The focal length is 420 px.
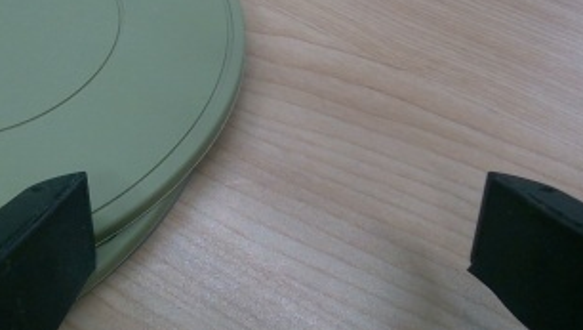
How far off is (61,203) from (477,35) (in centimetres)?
15.9

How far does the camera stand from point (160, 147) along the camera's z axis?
96 millimetres

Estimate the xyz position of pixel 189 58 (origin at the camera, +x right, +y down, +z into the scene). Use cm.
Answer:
(-2.9, -3.0, 11.4)

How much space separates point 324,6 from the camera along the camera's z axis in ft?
0.542

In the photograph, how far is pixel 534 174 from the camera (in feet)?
0.451

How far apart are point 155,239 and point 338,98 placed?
2.97 inches

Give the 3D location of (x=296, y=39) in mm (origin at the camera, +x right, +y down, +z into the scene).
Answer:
(1, -47, 155)

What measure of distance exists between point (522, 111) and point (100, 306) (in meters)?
0.147

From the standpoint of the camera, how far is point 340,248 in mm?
117

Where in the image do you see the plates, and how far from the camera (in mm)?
(16, 65), 106 mm

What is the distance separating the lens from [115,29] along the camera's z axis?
118 mm

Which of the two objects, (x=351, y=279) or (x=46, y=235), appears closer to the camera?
(x=46, y=235)

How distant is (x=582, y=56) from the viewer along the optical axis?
0.167 m

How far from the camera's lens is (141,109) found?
10.0cm

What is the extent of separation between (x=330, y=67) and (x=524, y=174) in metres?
0.071

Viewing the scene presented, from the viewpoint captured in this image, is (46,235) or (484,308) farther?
(484,308)

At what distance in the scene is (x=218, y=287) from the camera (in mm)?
107
